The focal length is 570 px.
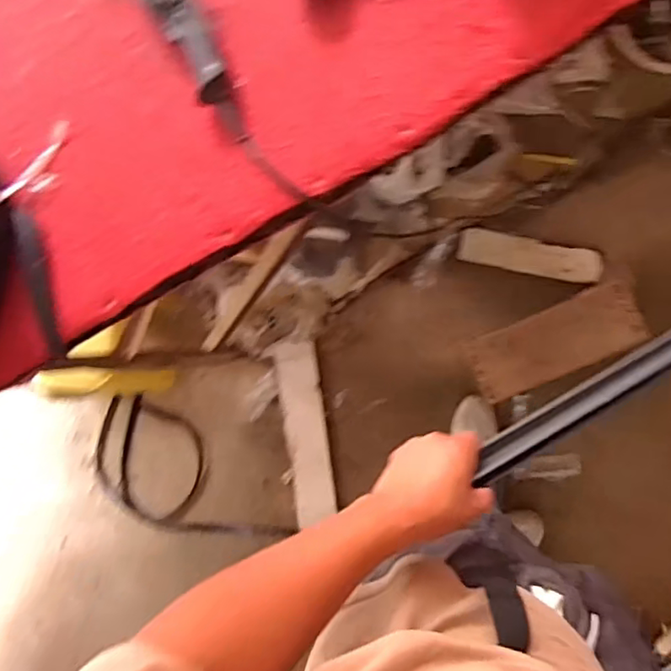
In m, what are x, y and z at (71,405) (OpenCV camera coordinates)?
(-0.698, 0.182, 1.655)

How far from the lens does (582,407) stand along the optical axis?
2.068ft

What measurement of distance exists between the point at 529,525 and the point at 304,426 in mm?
608

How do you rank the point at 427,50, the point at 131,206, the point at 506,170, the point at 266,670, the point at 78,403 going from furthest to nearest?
the point at 78,403 → the point at 506,170 → the point at 131,206 → the point at 427,50 → the point at 266,670

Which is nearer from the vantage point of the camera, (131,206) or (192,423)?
(131,206)

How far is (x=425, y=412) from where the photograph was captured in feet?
4.777

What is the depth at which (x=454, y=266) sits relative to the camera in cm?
141.1

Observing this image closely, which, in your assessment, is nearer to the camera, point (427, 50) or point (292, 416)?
point (427, 50)

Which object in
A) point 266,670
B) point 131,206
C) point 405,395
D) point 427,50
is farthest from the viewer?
point 405,395

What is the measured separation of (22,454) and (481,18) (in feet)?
5.368

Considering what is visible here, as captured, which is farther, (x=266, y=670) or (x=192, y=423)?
(x=192, y=423)

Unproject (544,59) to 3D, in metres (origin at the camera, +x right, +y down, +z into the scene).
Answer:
(0.241, -0.317, 0.611)

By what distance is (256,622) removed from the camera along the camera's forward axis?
440 millimetres

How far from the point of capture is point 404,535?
53.1 cm

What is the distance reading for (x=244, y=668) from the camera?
1.404 ft

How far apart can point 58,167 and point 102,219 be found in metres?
0.092

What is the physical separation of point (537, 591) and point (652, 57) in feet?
3.534

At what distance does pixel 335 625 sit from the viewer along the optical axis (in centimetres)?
58.7

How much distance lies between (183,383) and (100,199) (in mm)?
936

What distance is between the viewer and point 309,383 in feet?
4.942

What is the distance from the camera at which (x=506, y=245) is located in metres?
1.357

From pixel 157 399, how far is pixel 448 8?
1.295m

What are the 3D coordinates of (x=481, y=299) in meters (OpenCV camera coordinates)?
(0.377, -0.093, 1.406)
